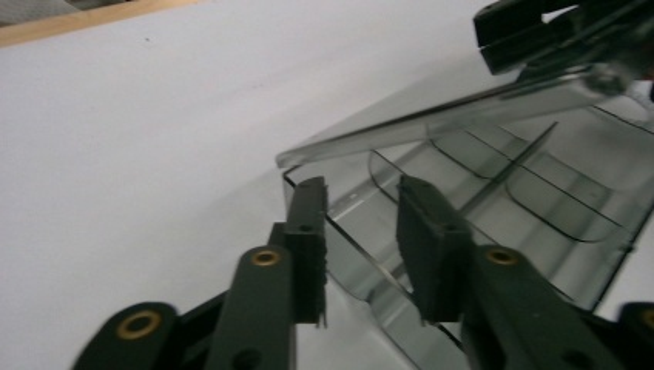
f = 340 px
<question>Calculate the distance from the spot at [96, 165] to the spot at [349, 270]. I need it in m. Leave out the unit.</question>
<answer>0.170</answer>
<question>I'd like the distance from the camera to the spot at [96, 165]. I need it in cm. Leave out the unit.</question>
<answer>20.4</answer>
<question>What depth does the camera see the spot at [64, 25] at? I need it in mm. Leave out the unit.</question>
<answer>350</answer>
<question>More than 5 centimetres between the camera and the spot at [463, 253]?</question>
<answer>yes</answer>
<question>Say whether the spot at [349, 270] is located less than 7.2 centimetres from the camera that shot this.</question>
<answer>no</answer>
